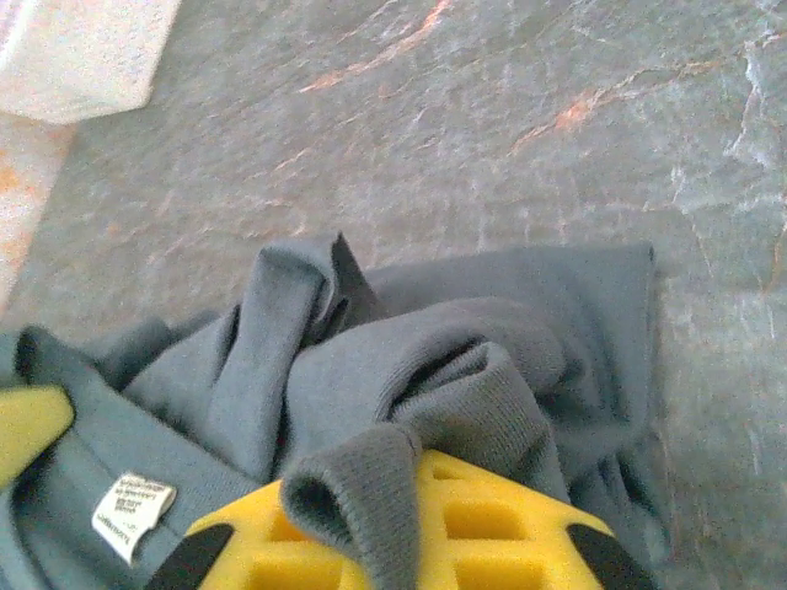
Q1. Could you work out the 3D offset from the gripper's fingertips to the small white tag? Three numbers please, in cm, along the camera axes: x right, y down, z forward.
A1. (-7.1, 2.2, 3.4)

